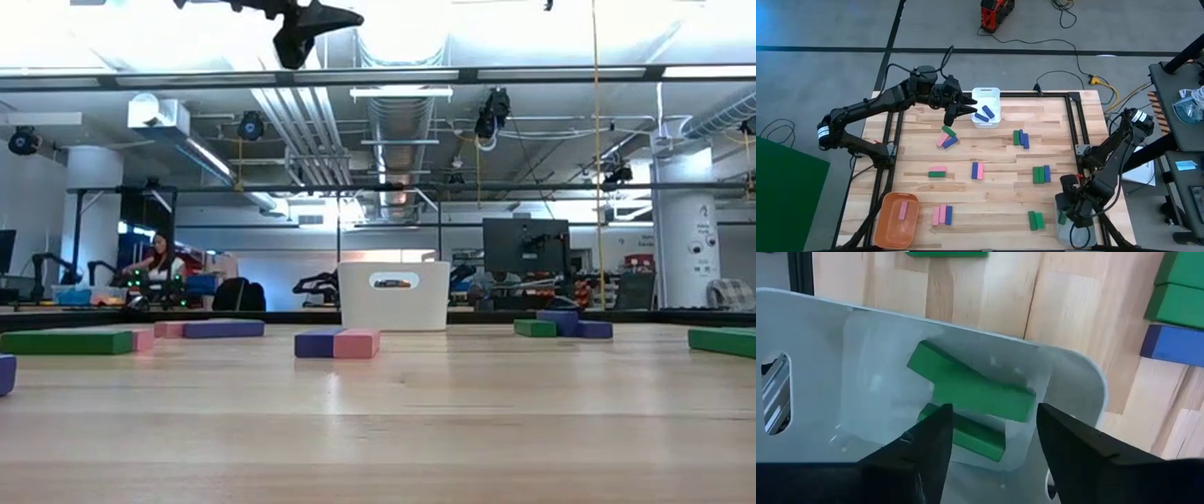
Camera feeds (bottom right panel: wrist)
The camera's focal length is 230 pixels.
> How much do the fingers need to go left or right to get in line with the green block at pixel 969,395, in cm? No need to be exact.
Left: 2 centimetres.
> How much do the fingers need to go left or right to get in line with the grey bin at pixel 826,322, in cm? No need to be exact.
Left: 12 centimetres.
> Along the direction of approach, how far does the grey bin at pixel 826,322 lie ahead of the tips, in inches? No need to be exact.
~3 inches.
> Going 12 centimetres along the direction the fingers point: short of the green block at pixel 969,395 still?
No.
